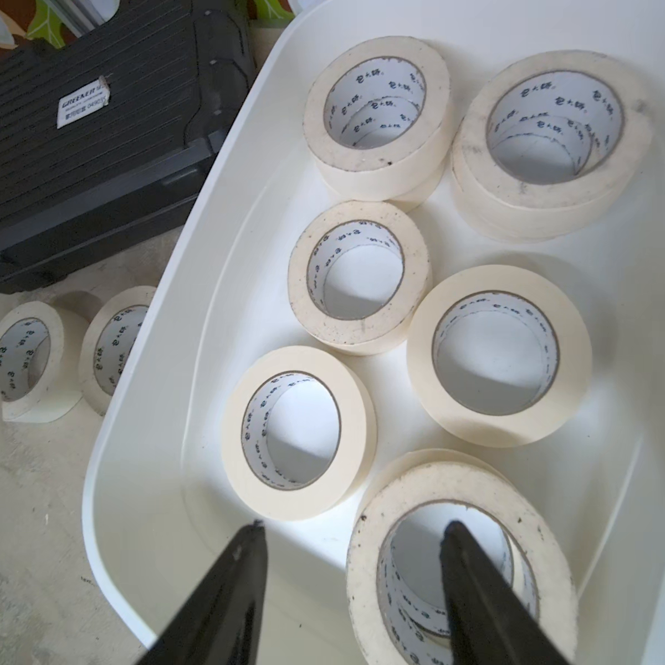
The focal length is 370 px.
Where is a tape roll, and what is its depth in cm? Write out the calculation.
Location: (356, 225)
Edge pixels: (325, 343), (391, 204)
Span in pixels = sqrt((391 - 325)^2 + (343 - 204)^2) = 154 px
Actual span: about 11.6 cm
Depth = focal length * actual span / span in pixels = 370 * 11.6 / 154 = 27.9 cm
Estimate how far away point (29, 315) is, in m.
0.39
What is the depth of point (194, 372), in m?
0.31
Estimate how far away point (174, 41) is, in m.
0.37
